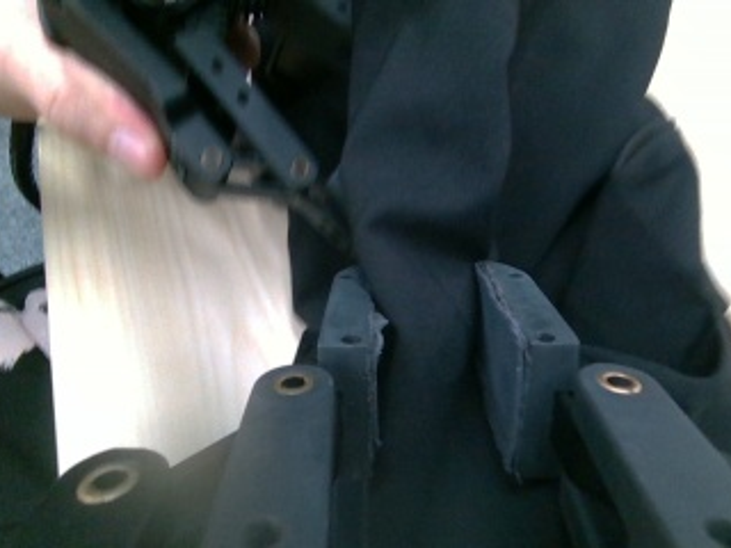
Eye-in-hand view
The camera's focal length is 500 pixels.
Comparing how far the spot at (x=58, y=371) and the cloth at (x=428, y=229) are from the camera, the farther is the spot at (x=58, y=371).
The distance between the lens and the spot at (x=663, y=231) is 0.161 metres.
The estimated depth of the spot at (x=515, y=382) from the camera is 0.078 metres.
